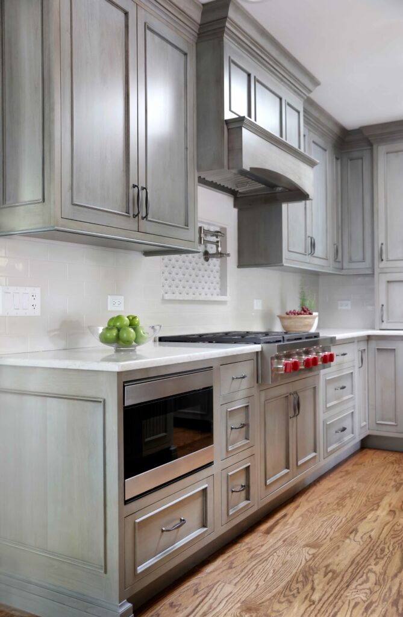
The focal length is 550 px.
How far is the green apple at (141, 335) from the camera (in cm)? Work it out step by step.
Opposite edges: (140, 326), (140, 345)
Physical span ~ 8.1 cm
Apparent span = 345 - 326 = 19 px
Depth = focal length * physical span / apparent span = 550 * 8.1 / 19 = 234.5 cm
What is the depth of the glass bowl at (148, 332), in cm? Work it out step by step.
Opposite edges: (88, 331), (161, 329)
Physical span ~ 31.1 cm
Apparent span = sqrt((161 - 88)**2 + (331 - 329)**2) = 73 px
Depth = focal length * physical span / apparent span = 550 * 31.1 / 73 = 234.3 cm
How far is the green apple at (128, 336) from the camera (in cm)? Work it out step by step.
Opposite edges: (126, 326), (126, 345)
Physical span ~ 7.7 cm
Apparent span = 345 - 326 = 19 px
Depth = focal length * physical span / apparent span = 550 * 7.7 / 19 = 222.9 cm
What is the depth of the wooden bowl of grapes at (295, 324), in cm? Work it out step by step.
Opposite edges: (279, 320), (317, 319)
Physical span ~ 27.2 cm
Apparent span = sqrt((317 - 279)**2 + (320 - 319)**2) = 38 px
Depth = focal length * physical span / apparent span = 550 * 27.2 / 38 = 393.7 cm
